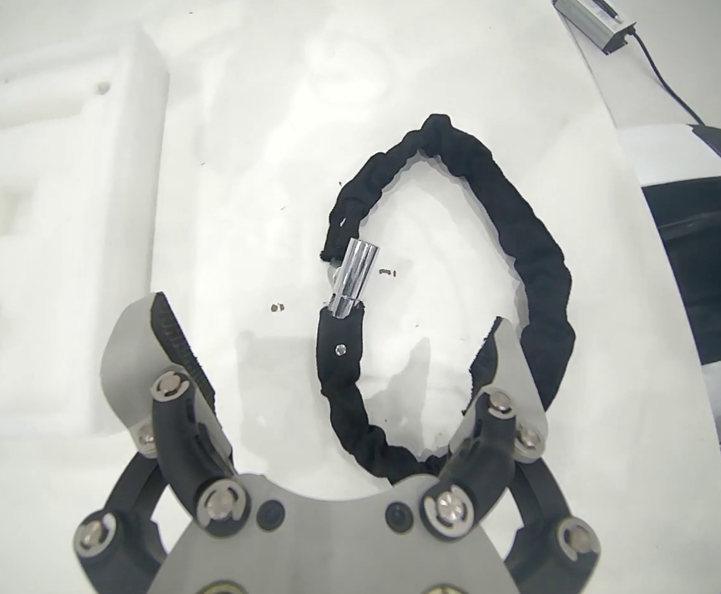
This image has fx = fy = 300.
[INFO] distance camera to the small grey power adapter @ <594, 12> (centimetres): 101
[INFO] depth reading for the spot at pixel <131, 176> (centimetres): 20
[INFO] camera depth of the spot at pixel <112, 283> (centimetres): 17
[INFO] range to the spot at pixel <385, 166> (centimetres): 22
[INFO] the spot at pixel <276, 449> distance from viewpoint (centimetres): 19
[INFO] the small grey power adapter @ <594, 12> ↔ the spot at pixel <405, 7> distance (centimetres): 129
